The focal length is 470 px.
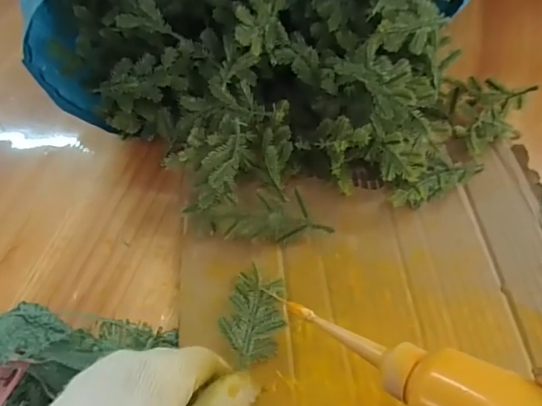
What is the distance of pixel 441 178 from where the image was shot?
1.244 feet

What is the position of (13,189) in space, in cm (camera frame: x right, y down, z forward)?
(-23.5, -1.2, 42.4)

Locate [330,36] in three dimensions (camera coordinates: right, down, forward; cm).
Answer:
(5.3, -14.7, 41.1)

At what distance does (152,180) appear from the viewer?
41.8 cm

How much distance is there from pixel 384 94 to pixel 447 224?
0.115 meters

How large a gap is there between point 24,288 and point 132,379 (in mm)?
178

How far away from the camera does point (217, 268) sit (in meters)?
0.359

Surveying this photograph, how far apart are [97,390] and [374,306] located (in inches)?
7.36

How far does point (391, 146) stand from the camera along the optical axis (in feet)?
1.161

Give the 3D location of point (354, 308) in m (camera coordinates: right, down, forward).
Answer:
(0.059, 0.075, 0.330)

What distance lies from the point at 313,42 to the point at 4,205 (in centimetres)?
30.9

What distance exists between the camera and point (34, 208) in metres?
0.410

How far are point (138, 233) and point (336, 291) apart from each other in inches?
6.62

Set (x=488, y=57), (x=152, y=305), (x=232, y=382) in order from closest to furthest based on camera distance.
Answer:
(x=232, y=382)
(x=152, y=305)
(x=488, y=57)

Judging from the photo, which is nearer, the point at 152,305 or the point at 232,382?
the point at 232,382

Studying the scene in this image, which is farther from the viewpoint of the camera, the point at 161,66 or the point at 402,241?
the point at 161,66

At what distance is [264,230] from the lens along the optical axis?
0.364m

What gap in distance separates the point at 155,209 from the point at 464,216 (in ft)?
0.831

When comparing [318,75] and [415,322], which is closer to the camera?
[415,322]

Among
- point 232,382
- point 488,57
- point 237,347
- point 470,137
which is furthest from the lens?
point 488,57

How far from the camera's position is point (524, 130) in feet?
1.419

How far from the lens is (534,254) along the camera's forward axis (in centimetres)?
34.5

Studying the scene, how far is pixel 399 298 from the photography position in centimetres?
33.2
